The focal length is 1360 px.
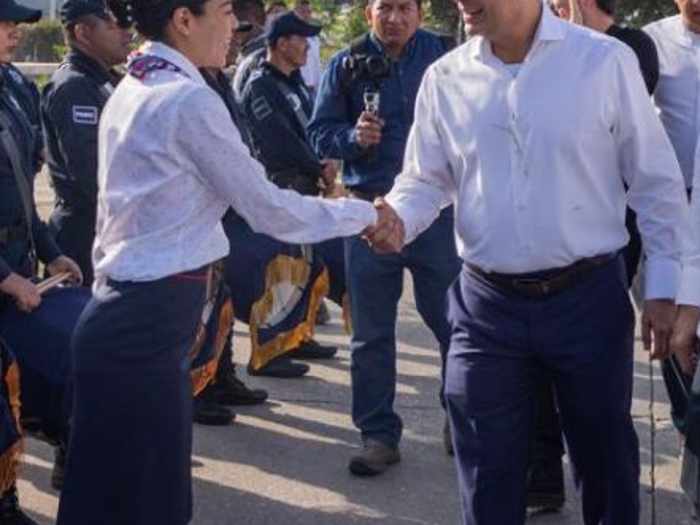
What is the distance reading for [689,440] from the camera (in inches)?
131

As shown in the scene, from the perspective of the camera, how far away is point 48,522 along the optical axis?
5.28m

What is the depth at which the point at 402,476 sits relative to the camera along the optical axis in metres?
5.77

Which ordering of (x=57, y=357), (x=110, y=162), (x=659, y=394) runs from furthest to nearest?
(x=659, y=394) > (x=57, y=357) > (x=110, y=162)

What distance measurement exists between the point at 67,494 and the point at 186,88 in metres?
1.04

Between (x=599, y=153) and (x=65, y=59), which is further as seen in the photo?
(x=65, y=59)

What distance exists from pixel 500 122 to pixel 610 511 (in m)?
1.12

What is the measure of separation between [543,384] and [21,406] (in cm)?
169

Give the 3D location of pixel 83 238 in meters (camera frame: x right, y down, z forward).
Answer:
(-1.17, -0.11, 6.00)

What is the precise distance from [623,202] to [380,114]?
2.31 m

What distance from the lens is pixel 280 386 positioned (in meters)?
7.39

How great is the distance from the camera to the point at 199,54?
3500 millimetres

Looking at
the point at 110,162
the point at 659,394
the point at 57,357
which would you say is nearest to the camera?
the point at 110,162

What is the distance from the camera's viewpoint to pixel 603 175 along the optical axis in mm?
3784

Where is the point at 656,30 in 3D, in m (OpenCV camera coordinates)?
(1.20, -0.91, 5.30)

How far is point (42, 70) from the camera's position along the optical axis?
1411 inches

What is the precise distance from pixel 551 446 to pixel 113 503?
244cm

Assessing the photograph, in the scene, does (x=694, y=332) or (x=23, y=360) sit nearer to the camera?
(x=694, y=332)

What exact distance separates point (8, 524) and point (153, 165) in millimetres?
2020

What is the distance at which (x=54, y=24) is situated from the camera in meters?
54.4

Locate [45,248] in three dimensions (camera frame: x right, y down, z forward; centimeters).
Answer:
(-114, -6, 514)

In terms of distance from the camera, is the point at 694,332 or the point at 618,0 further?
the point at 618,0

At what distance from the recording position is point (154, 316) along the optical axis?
3.32 m
